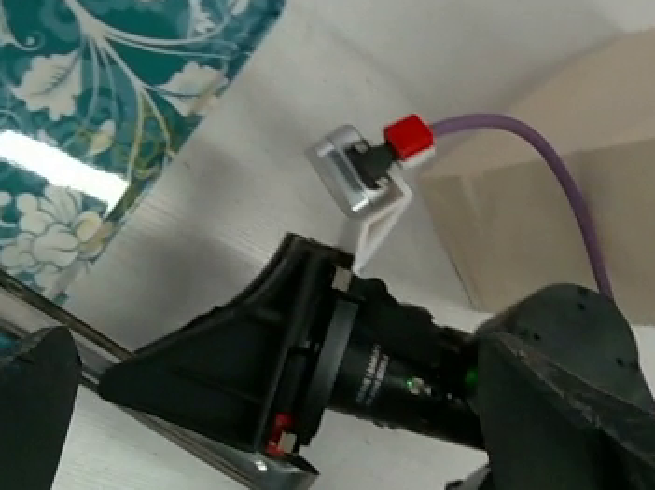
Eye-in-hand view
If the end effector travels 70cm straight along where it's pointed, does it stop short of the teal floral tray at pixel [66, 2]?
no

How far laterally do the gripper fingers have to travel to be aligned with the teal floral tray at pixel [66, 2]?
13.0cm left

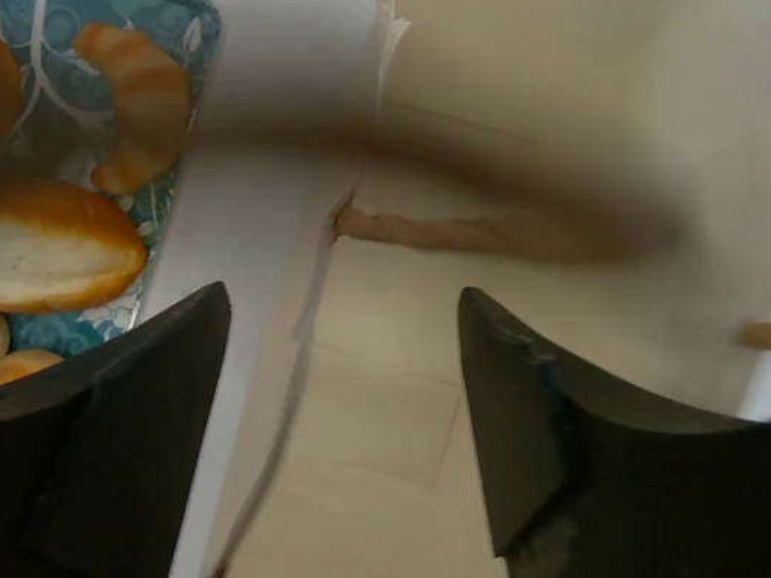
If the end effector travels 5cm straight along where it's pointed, does it stop short of the round pastry at pixel [13, 366]?
yes

How far laterally do the gripper fingers have to travel to be aligned with the croissant at pixel [147, 79]?
13.7cm left

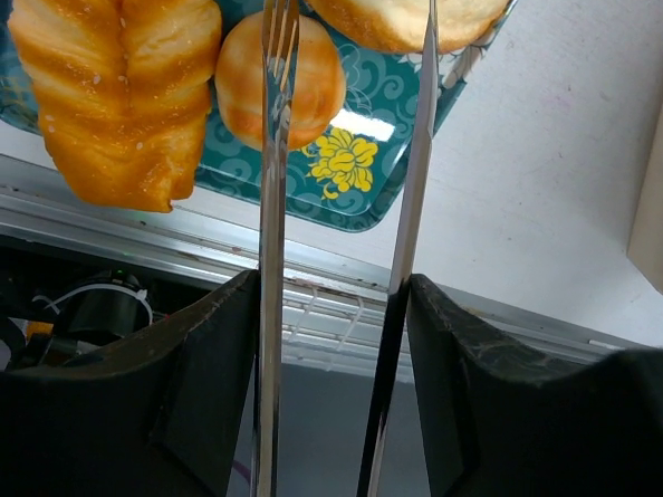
If the end effector travels 30cm straight along where it's pointed, does it stop short of the seeded round pastry at pixel [373, 0]?
no

How far laterally do the gripper fingers have to travel to be aligned with the seeded round pastry at pixel [373, 0]?
1.6cm right

